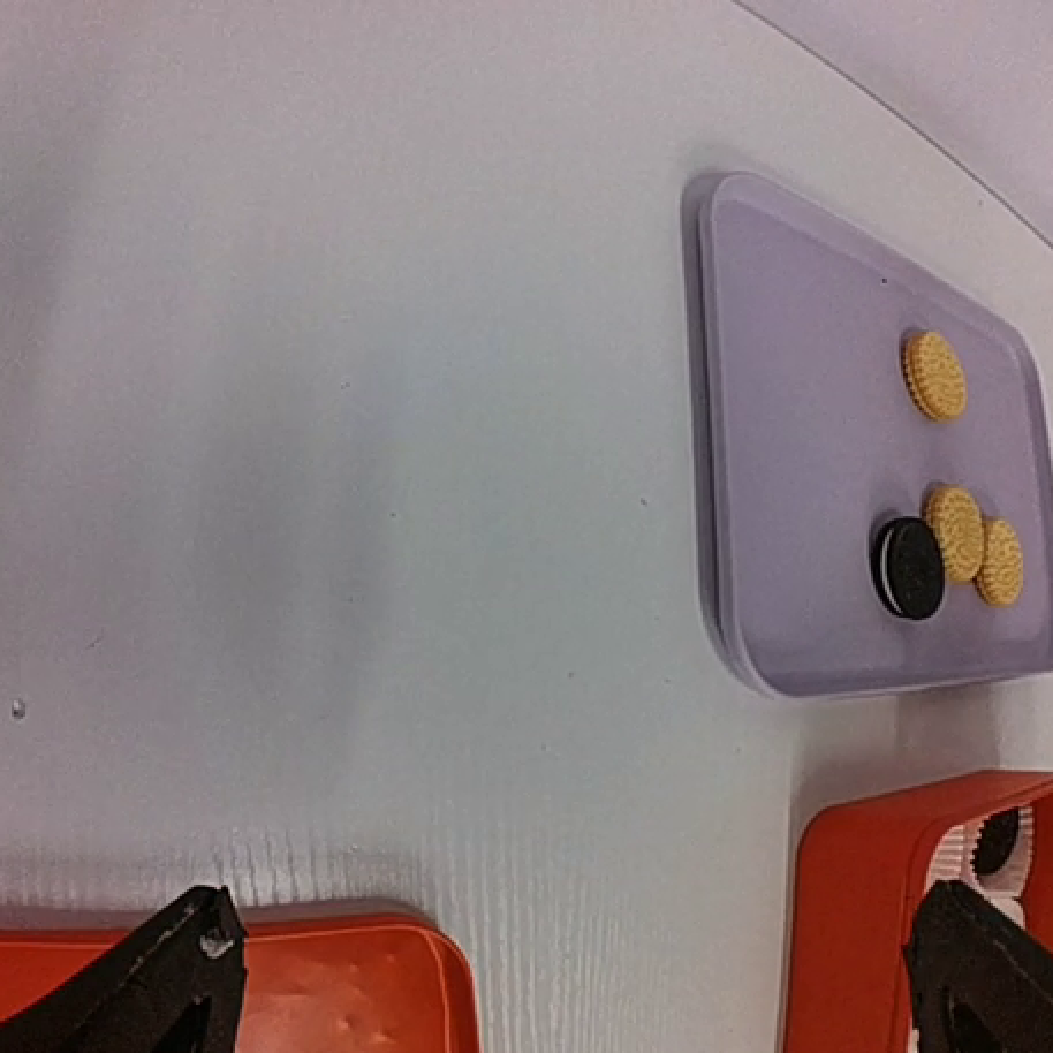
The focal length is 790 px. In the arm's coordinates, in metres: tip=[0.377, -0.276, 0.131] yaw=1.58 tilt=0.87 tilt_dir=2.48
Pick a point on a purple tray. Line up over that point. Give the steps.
Purple tray: at (826, 450)
Spot straight below the gripper: (300, 814)
Gap right in the picture ≈ 0.207 m
Gap up in the picture ≈ 0.134 m
Picture right, in the arm's axes = (cos(yaw), sin(yaw)) = (cos(1.58), sin(1.58)) = (-0.009, 1.000)
Picture up, in the arm's axes = (-sin(yaw), cos(yaw)) = (-1.000, -0.009)
Move = gap right · picture right + gap up · picture up = 0.207 · (-0.009, 1.000) + 0.134 · (-1.000, -0.009) = (-0.136, 0.206) m
New position = tip + move = (0.377, -0.276) + (-0.136, 0.206) = (0.241, -0.070) m
Distance to move = √((-0.136)² + 0.206²) = 0.247 m
Lined up already (within 0.02 m)? 0.247 ≥ 0.02, so no
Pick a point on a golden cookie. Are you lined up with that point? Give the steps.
Golden cookie: at (929, 362)
Spot straight below the gripper: (300, 814)
Gap right in the picture ≈ 0.288 m
Gap up in the picture ≈ 0.194 m
Picture right, in the arm's axes = (cos(yaw), sin(yaw)) = (cos(1.58), sin(1.58)) = (-0.009, 1.000)
Picture up, in the arm's axes = (-sin(yaw), cos(yaw)) = (-1.000, -0.009)
Move = gap right · picture right + gap up · picture up = 0.288 · (-0.009, 1.000) + 0.194 · (-1.000, -0.009) = (-0.197, 0.286) m
New position = tip + move = (0.377, -0.276) + (-0.197, 0.286) = (0.180, 0.010) m
Distance to move = √((-0.197)² + 0.286²) = 0.347 m
Lined up (within 0.02 m)? 0.347 ≥ 0.02, so no
